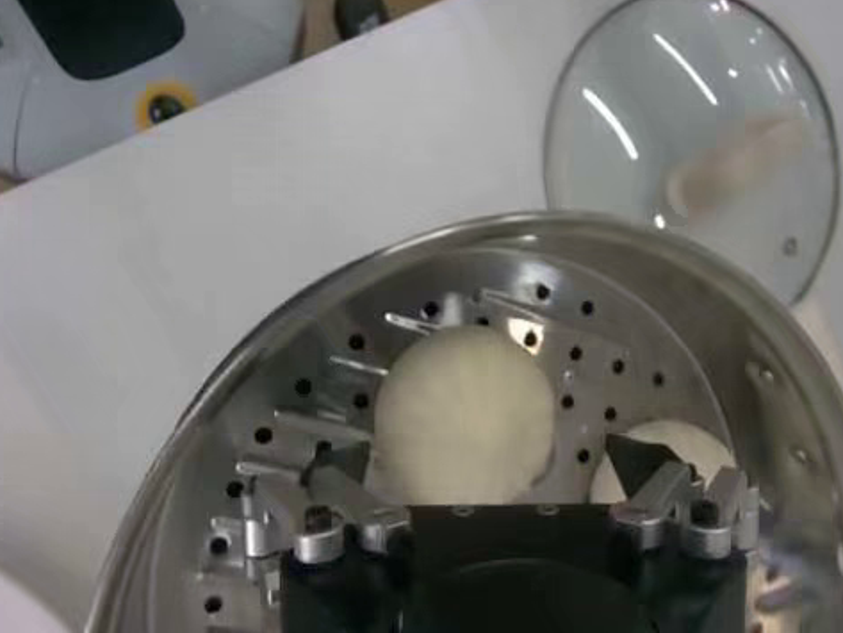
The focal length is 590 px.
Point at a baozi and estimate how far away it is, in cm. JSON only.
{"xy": [464, 414], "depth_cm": 22.1}
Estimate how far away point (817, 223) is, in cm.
51.8
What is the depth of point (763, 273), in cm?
49.8
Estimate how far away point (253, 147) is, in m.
0.37
